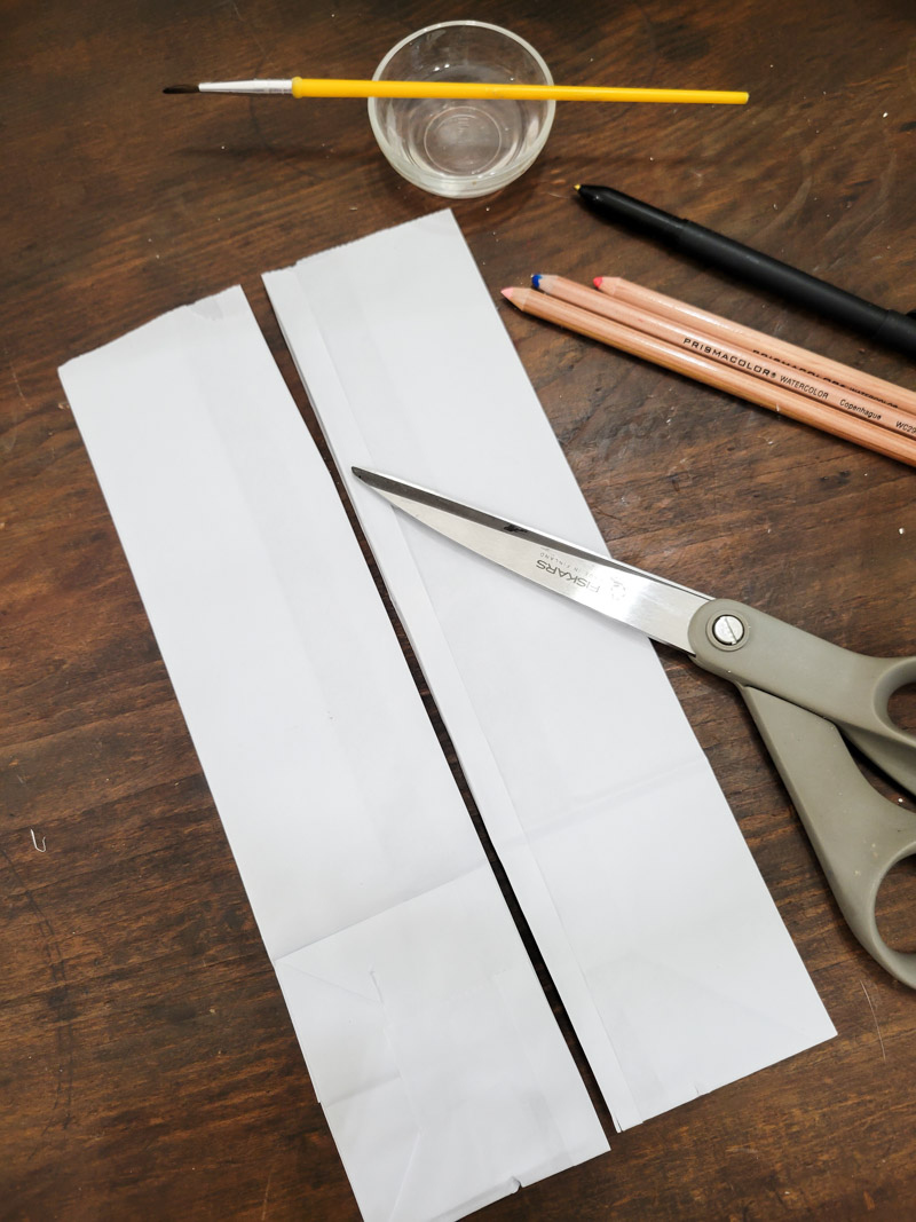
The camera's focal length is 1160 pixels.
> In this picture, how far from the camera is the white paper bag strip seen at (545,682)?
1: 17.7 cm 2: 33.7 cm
2
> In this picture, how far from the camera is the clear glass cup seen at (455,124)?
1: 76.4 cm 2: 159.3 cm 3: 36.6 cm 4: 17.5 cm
3
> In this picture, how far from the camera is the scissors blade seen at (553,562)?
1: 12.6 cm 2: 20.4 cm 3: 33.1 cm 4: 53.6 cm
3
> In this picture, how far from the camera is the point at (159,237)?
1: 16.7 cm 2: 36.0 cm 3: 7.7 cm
2
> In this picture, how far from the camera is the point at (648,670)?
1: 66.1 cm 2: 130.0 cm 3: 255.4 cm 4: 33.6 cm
4
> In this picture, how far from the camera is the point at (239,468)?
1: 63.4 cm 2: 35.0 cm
2
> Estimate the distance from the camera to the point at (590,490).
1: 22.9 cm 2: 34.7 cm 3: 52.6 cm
2
